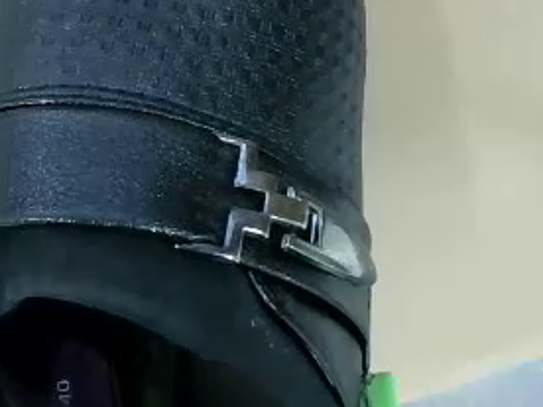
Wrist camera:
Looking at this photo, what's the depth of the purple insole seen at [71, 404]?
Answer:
Depth: 0.124 meters.
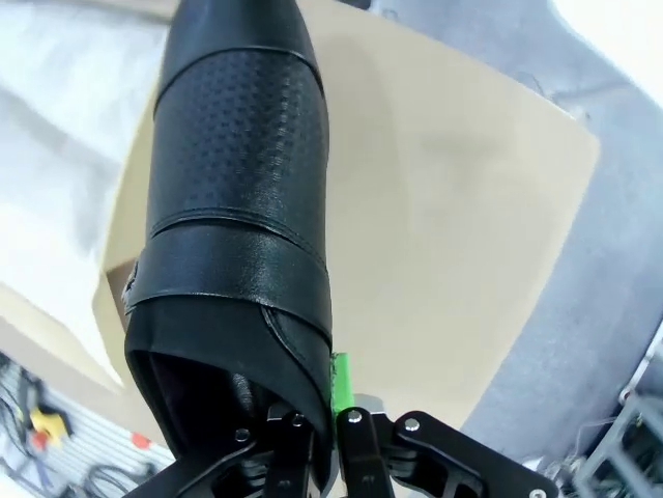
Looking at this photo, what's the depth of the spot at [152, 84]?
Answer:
Depth: 0.241 meters.
